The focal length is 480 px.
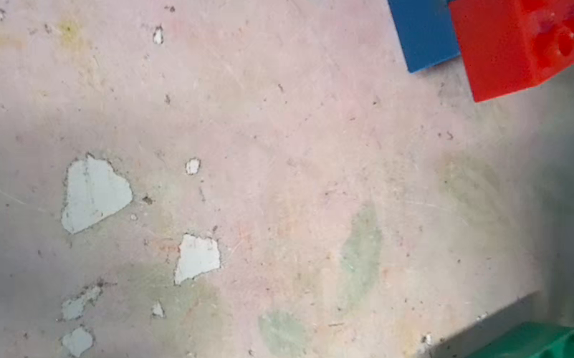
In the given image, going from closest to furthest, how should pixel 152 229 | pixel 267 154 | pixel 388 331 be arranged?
pixel 152 229
pixel 267 154
pixel 388 331

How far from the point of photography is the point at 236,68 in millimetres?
151

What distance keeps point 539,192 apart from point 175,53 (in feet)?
0.55

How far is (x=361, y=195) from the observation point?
177 millimetres

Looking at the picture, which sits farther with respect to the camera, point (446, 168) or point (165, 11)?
point (446, 168)

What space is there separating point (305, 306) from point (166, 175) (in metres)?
0.06

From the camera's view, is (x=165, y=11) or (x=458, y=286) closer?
(x=165, y=11)

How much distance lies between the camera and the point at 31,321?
108 mm

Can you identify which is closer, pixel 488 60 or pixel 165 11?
pixel 165 11

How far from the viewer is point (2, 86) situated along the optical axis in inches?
4.30

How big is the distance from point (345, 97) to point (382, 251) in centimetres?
5.1

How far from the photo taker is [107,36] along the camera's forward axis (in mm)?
127

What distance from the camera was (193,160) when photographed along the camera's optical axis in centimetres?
13.9

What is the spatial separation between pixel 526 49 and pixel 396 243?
0.212 feet

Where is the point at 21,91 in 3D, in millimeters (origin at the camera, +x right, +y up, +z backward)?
(-66, 21, -112)

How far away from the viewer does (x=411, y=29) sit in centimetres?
18.8

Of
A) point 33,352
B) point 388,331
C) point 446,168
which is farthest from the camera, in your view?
point 446,168

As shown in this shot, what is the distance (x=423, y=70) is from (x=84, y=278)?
5.53 inches

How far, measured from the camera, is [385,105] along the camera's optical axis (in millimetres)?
186

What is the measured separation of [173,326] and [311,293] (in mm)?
50

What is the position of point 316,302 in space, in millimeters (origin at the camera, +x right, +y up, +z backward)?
(9, -39, -162)

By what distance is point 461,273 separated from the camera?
0.669ft

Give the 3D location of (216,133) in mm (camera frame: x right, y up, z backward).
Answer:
(-22, 12, -145)
